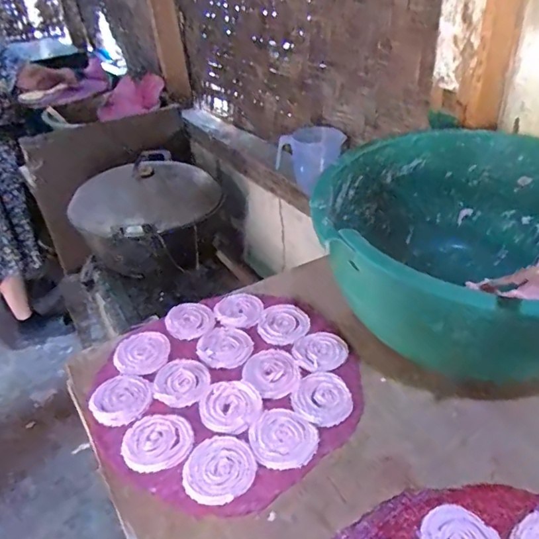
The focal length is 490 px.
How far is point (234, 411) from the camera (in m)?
0.614
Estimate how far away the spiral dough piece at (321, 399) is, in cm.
62.1
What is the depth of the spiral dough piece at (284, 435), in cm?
57.7
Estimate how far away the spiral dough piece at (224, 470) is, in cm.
55.0
